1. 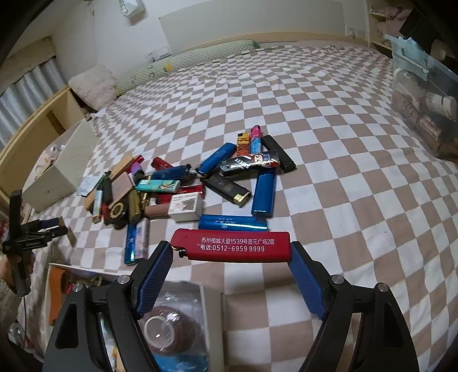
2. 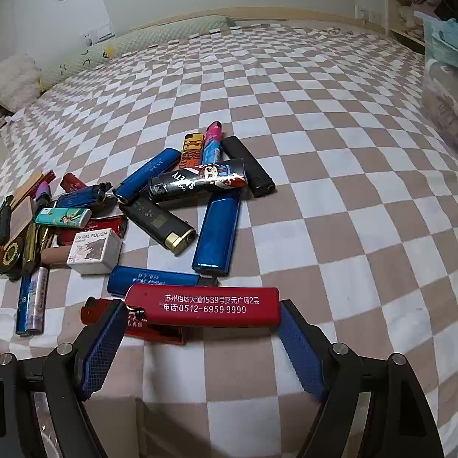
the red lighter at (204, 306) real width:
0.02 meters
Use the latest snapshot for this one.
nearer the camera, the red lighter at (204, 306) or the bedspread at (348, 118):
the red lighter
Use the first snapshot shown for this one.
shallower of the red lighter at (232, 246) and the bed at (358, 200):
the red lighter
